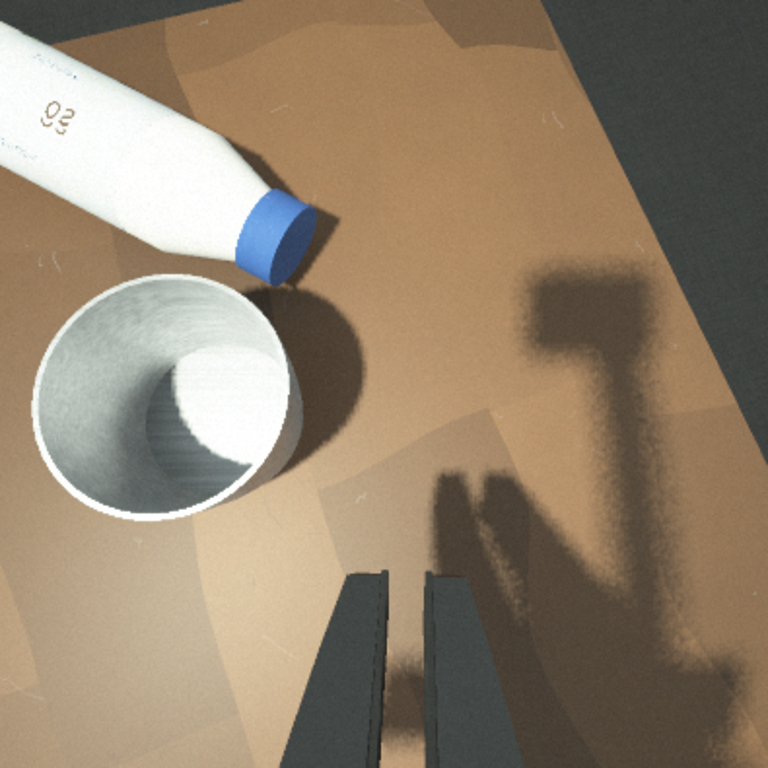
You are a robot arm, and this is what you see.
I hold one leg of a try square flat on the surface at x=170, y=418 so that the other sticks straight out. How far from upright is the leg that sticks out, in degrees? 0
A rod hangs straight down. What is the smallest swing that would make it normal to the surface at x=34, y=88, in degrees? 1
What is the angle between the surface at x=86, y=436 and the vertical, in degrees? 2
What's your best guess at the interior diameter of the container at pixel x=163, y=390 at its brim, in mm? 57
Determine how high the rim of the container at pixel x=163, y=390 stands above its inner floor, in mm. 57
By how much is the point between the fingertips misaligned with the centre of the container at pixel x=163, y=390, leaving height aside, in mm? 72
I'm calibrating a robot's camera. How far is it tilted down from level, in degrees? 80
